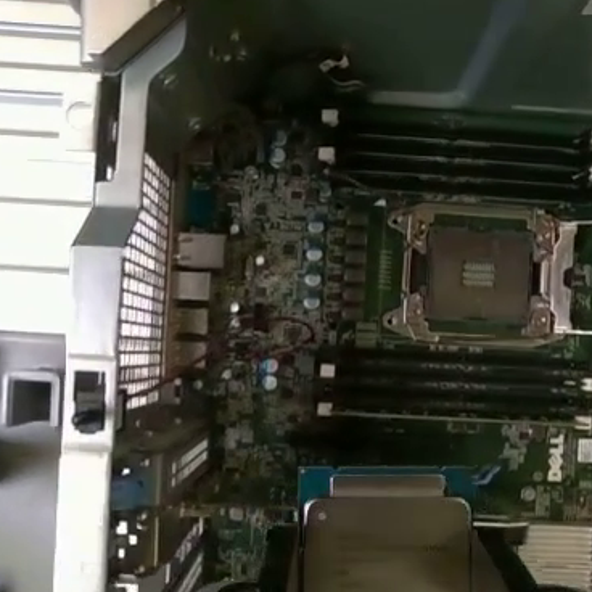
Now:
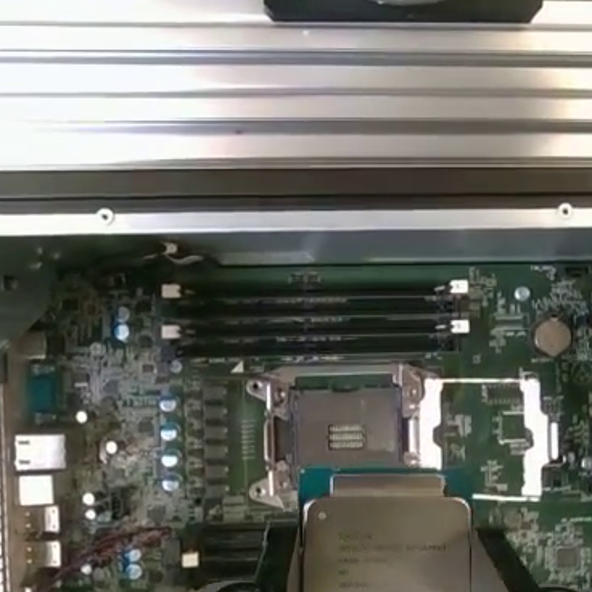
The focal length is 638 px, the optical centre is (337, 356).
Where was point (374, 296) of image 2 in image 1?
[514, 144]
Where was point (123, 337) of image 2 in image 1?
[277, 161]
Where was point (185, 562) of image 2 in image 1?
[324, 370]
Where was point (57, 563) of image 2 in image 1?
[201, 364]
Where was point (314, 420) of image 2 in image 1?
[449, 256]
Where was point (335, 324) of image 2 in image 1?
[477, 167]
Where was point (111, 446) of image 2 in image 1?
[260, 260]
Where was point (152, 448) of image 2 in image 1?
[294, 270]
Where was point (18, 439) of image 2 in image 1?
[182, 237]
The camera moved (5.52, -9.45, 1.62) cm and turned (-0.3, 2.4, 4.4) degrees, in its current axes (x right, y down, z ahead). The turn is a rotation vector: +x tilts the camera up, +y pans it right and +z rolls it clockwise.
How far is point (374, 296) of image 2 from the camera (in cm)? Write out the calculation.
In image 1: (514, 144)
Lens distortion: small
Without the rotation = (514, 144) rotated by (0.3, -2.4, -4.4) degrees = (469, 131)
Disparity in y = 131 - 296 = -165 px
Pixels from centre = 131 - 356 = -225 px
Depth = (focal length * move down - pixels from centre * move ahead) / disparity = (638 * (-9.45) - (-225) * 1.62) / (-165) = (-6029.1 - (-364.5)) / (-165) = -5664.6 / (-165) = 34.3 cm
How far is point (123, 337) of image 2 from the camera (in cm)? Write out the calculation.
In image 1: (277, 161)
Lens distortion: small
Without the rotation = (277, 161) rotated by (0.3, -2.4, -4.4) degrees = (235, 163)
Disparity in y = 163 - 337 = -174 px
Pixels from centre = 163 - 356 = -193 px
Depth = (focal length * move down - pixels from centre * move ahead) / disparity = (638 * (-9.45) - (-193) * 1.62) / (-174) = (-6029.1 - (-312.66)) / (-174) = -5716.44 / (-174) = 32.9 cm
